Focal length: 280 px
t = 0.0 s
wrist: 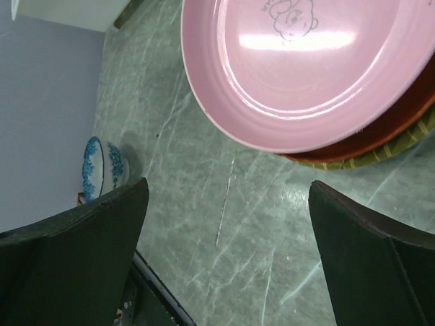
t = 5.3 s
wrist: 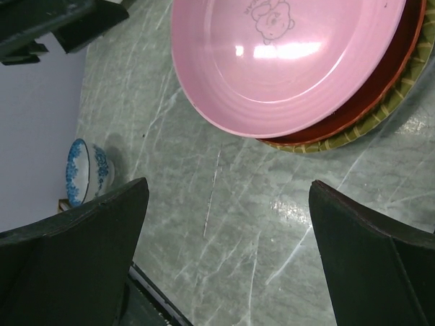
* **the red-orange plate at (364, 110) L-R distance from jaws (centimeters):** right: 8.5
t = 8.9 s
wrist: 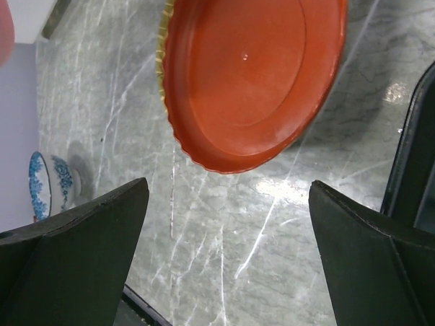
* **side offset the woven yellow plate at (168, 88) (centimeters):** left: 5.8
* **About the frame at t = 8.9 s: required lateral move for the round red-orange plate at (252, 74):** right
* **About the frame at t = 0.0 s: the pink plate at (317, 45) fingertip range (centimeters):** 12.0
